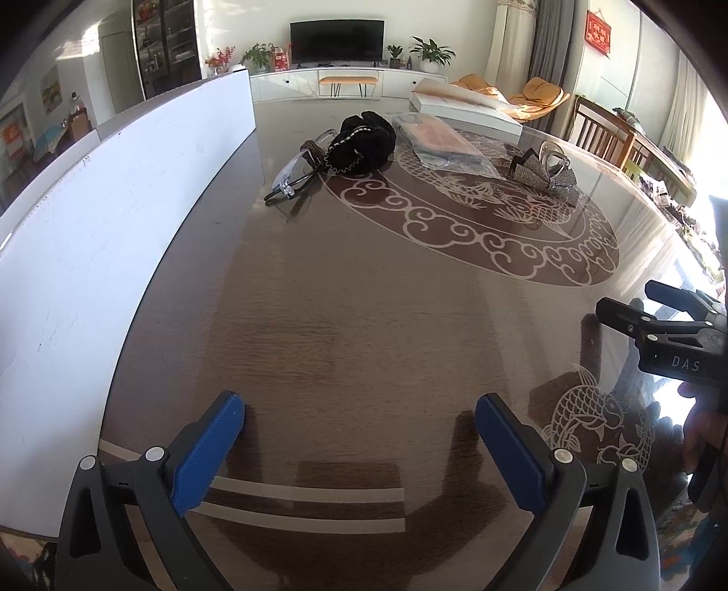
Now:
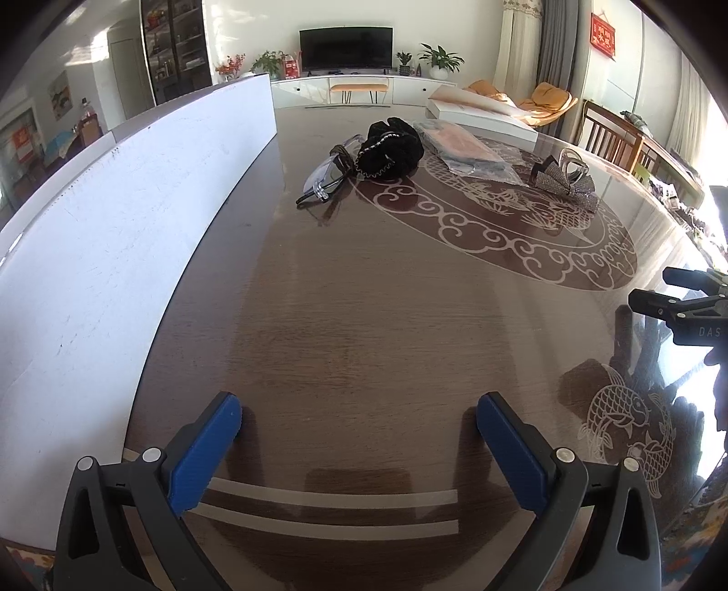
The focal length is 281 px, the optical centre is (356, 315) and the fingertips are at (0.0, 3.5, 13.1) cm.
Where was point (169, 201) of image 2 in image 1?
[142, 201]
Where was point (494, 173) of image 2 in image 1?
[470, 166]
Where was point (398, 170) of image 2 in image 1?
[368, 165]
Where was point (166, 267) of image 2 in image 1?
[138, 265]
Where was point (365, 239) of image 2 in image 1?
[328, 235]
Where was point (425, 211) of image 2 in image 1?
[392, 206]
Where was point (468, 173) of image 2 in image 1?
[441, 166]
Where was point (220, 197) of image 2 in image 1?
[194, 195]
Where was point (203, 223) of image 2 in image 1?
[176, 221]
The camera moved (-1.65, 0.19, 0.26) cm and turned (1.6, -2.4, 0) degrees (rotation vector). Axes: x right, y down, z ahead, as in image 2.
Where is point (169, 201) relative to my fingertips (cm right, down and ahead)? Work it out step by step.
Match in image 1: (142, 201)
Lens distortion: too large to triangulate
Depth ≈ 13.7 cm
Right of the camera ≈ -11.8 cm
Down from the camera ≈ -7.2 cm
Offset = (right, down, depth) - fingertips = (-11.8, -7.2, 13.7) - (0.0, 3.5, 13.1) = (-11.8, -10.7, 0.6) cm
Would the fingertips close on that exact spot? no
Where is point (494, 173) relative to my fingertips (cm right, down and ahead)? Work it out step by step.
Match in image 1: (470, 166)
Lens distortion: too large to triangulate
Depth ≈ 24.0 cm
Right of the camera ≈ 14.5 cm
Down from the camera ≈ -14.9 cm
Offset = (right, down, depth) - fingertips = (14.5, -14.9, 24.0) - (0.0, 3.5, 13.1) = (14.5, -18.4, 10.9) cm
Would the fingertips close on that exact spot? no
